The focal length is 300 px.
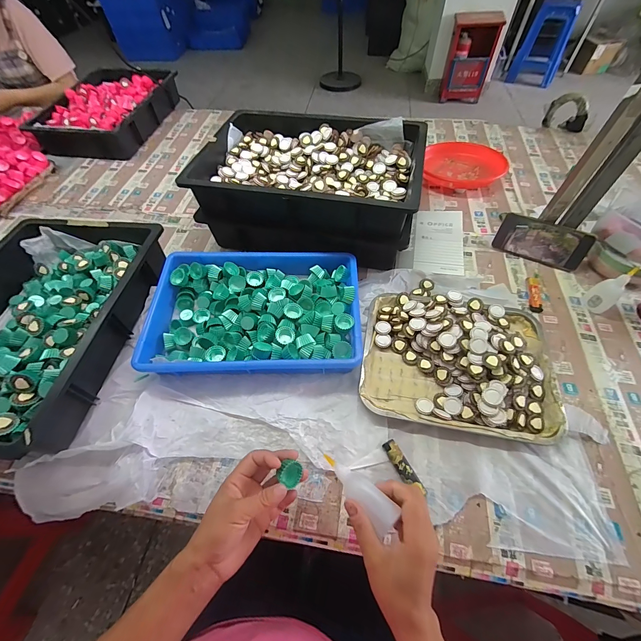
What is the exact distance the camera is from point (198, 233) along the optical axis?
736mm

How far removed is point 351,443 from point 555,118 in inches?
46.74

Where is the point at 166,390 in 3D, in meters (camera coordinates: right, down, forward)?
(-0.258, 0.117, 0.508)

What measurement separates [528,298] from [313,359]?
1.445 feet

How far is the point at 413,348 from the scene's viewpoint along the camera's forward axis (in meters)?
0.53

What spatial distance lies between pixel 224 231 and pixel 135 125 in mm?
582

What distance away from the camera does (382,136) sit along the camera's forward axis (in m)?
0.68

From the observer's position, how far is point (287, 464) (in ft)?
1.19

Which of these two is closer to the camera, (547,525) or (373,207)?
(547,525)

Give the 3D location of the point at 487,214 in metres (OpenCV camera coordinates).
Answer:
(0.403, -0.256, 0.732)

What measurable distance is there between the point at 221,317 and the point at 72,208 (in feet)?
2.03

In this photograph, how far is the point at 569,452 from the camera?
43.7 cm

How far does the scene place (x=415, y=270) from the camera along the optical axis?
0.63 meters

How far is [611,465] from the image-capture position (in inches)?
16.63

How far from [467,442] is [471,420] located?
0.103 feet

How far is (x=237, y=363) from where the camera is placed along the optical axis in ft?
1.56

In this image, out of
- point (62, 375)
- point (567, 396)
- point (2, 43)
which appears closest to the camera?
point (62, 375)

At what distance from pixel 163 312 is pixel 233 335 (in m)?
0.14

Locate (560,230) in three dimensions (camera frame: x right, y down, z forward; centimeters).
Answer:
(47.8, -18.0, 60.3)

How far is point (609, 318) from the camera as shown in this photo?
560 millimetres

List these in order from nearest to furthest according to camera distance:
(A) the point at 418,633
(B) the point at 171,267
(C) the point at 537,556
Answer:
(A) the point at 418,633
(C) the point at 537,556
(B) the point at 171,267

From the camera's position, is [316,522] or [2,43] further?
[2,43]

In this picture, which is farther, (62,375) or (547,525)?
(62,375)
